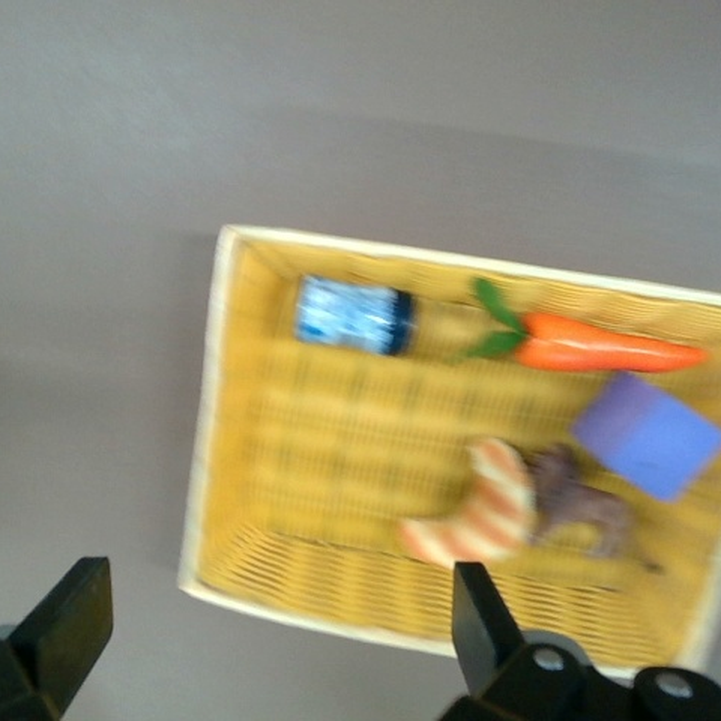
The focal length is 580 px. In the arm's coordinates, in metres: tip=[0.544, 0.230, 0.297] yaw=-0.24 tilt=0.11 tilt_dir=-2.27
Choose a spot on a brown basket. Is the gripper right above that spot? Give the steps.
Brown basket: at (325, 443)
Going straight down, the gripper lands at: (327, 357)
Error right in the image ≈ -0.003 m
Error up in the image ≈ -0.071 m
Image right, in the arm's axes = (cos(yaw), sin(yaw)) = (cos(-0.24), sin(-0.24)) = (0.971, -0.238)
Image up, in the arm's axes = (-sin(yaw), cos(yaw)) = (0.238, 0.971)
Move = error right × image right + error up × image up = -0.003 × (0.971, -0.238) + (-0.071) × (0.238, 0.971) = (-0.020, -0.068) m
New position = tip + move = (0.544, 0.230) + (-0.020, -0.068) = (0.524, 0.162) m
Length of the move = √((-0.020)² + (-0.068)²) = 0.071 m
Lined up (within 0.02 m)? 0.071 ≥ 0.02, so no
